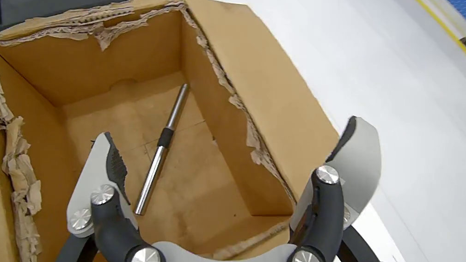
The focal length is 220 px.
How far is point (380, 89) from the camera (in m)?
1.463
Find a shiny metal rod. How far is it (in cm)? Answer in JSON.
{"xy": [166, 137], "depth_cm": 35.3}
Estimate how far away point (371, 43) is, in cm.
163.6
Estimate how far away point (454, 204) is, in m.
1.219
